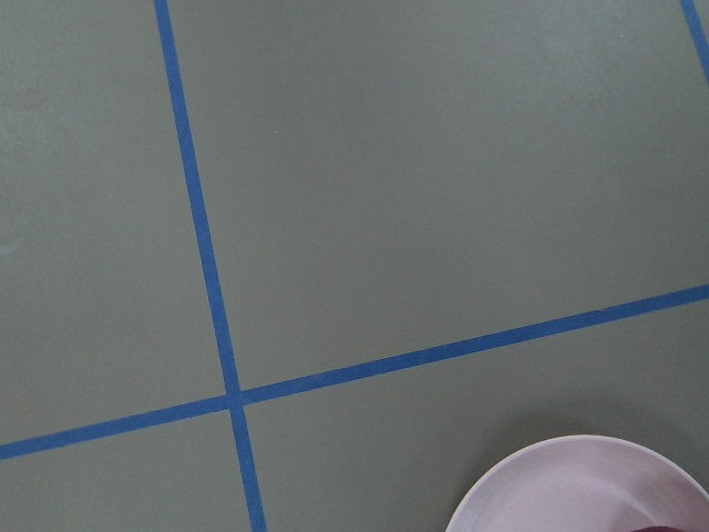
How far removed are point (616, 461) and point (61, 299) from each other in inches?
15.81

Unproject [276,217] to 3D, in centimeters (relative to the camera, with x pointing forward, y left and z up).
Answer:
(37.8, 5.7, 3.7)

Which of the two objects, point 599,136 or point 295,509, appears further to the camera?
point 599,136

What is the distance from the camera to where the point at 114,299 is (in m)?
0.370

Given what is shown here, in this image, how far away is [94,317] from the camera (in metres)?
0.368

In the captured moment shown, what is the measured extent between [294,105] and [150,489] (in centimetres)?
29.3

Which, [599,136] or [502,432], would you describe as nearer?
[502,432]

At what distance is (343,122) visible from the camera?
387 mm

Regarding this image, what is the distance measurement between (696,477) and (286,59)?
42.2cm

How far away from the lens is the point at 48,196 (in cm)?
37.9

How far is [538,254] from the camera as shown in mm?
375

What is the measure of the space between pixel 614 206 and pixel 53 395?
1.398 feet

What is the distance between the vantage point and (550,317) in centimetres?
37.0

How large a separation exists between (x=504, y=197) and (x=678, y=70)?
0.170 m

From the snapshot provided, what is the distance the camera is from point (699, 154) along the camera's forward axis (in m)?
0.384

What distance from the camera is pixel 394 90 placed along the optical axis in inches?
15.35

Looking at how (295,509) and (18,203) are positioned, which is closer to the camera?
(295,509)

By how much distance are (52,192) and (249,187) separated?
14.6cm

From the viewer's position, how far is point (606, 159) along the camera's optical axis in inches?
15.10

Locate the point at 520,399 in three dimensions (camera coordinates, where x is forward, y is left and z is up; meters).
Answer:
(0.363, -0.117, -0.093)

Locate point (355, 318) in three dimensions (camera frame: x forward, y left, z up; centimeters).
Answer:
(36.9, 0.0, -3.6)
